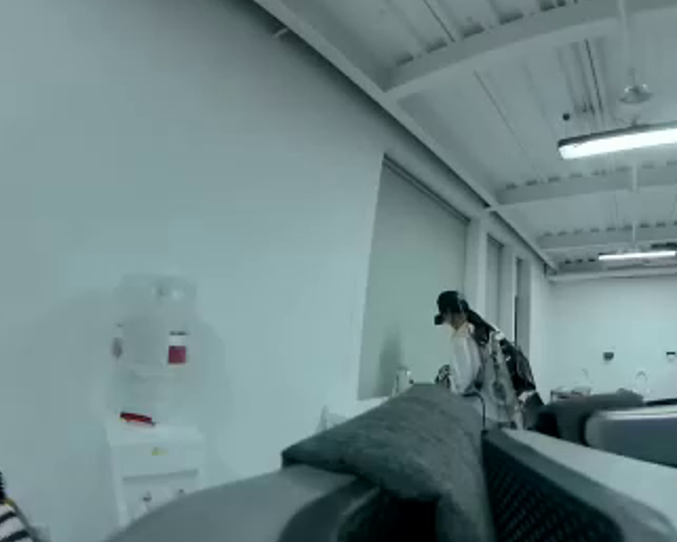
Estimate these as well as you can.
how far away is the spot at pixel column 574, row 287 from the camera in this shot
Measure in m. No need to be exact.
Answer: 3.76 meters
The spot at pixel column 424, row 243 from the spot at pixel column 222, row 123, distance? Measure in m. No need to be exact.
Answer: 1.86 meters
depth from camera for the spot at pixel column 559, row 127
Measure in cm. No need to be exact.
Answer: 198 centimeters
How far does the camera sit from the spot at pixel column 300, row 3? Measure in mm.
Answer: 1505 millimeters
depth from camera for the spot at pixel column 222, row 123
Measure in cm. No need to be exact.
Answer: 149 centimeters
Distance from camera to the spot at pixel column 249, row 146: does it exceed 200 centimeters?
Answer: No
